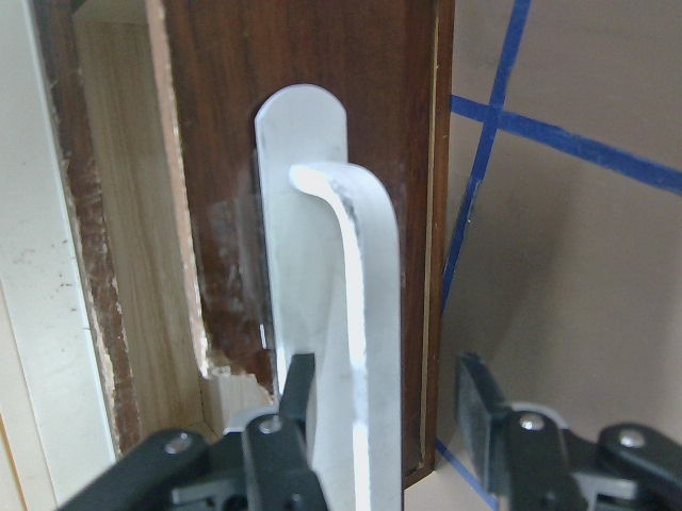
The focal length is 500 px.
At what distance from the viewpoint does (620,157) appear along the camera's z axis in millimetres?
219

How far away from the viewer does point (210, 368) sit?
0.140 metres

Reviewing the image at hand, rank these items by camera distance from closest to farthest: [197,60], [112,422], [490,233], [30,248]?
[197,60] < [30,248] < [112,422] < [490,233]

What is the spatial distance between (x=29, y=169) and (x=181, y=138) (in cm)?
10.0

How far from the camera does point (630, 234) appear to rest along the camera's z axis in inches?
8.79

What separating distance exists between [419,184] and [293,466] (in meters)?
0.228

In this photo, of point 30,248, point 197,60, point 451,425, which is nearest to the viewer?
point 197,60

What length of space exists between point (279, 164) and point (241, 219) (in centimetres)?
1.8

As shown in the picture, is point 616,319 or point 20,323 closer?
point 20,323

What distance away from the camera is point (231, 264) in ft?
0.450

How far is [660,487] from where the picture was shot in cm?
9.1

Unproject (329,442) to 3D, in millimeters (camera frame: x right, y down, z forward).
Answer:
(-6, 62, 164)

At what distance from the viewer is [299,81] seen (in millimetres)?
136

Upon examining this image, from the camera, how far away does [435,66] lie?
0.278 m

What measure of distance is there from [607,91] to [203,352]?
0.655 feet

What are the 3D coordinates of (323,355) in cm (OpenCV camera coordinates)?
(-0.8, 3.2, 15.5)

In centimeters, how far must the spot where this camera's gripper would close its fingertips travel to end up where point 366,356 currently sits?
3.0

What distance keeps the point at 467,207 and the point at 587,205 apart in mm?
74

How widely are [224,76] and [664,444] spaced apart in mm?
127

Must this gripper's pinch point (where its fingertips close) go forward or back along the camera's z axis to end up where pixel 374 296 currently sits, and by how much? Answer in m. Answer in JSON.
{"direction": "back", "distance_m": 0.030}

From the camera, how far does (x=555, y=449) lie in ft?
0.312

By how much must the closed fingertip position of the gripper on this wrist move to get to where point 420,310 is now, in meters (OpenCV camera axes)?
(0.034, -0.002, 0.161)

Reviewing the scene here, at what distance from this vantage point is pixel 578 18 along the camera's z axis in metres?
0.222

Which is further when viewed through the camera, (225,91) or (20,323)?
(20,323)

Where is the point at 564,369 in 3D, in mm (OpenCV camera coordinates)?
(115, 62, 266)

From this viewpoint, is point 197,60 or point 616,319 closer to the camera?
point 197,60

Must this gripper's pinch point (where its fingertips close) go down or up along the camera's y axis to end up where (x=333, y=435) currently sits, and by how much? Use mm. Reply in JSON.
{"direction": "down", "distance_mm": 21}
